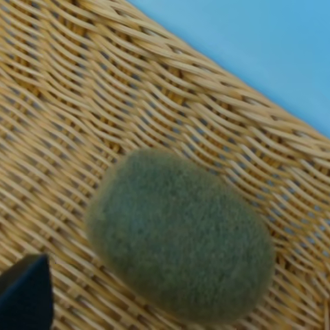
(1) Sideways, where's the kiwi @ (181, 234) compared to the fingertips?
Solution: Left by 0.4 cm.
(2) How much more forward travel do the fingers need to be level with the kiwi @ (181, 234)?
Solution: About 3.0 cm.
